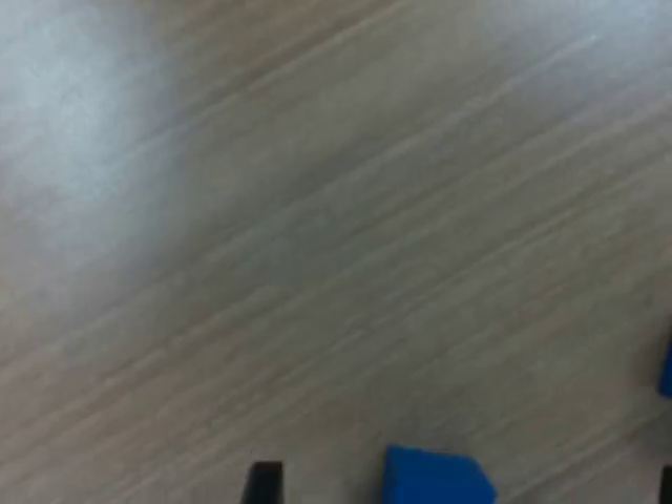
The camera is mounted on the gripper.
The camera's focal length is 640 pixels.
camera to the surface at [664, 453] distance pls
Give it in inches. 7.3 inches.
What's the depth of the surface at [421, 122] in this frame, in inches? 7.4 inches.
The surface at [526, 447] is how far from the camera, in inches? 7.3 inches.
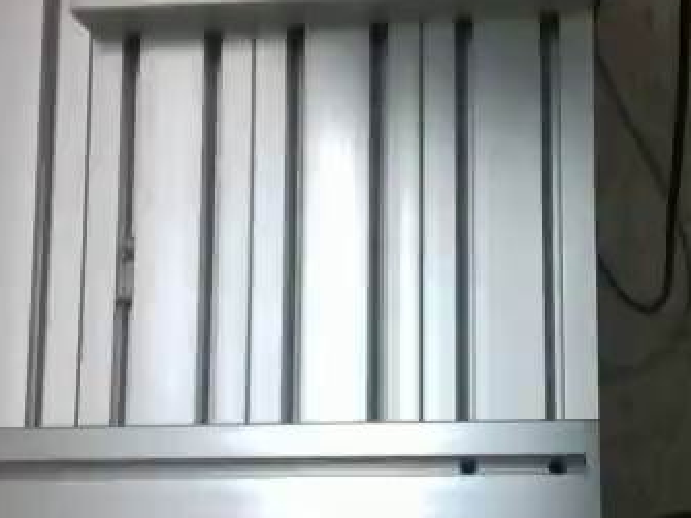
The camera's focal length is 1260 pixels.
camera to the surface at [475, 516] distance pls
Give it in inches. 16.0 inches.
What's the depth of the surface at [11, 358] in this frame, in inches? 17.8 inches.
The surface at [619, 21] is how far from the camera, in inches? 49.7 inches.
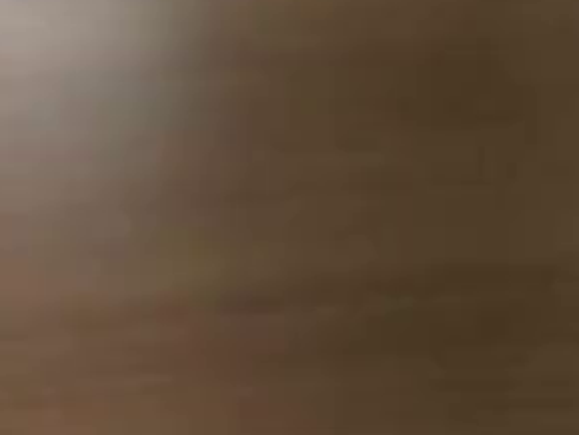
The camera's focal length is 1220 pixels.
camera to the surface at [539, 335] distance pls
Give it in inches. 16.0 inches.
What's the depth of the surface at [435, 425] in this frame, in inches? 16.1 inches.
The surface at [307, 177] is how far from the camera, in inches? 15.9 inches.
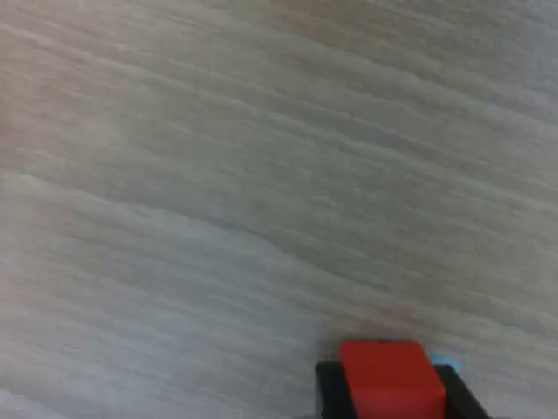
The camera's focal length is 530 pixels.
camera to the surface at [33, 393] distance pls
Give it in inches. 7.4 inches.
What's the depth of the surface at [32, 184] in this frame, in inches? 6.6 inches.
The surface at [239, 23] is how far from the camera, in inches? 5.8 inches.
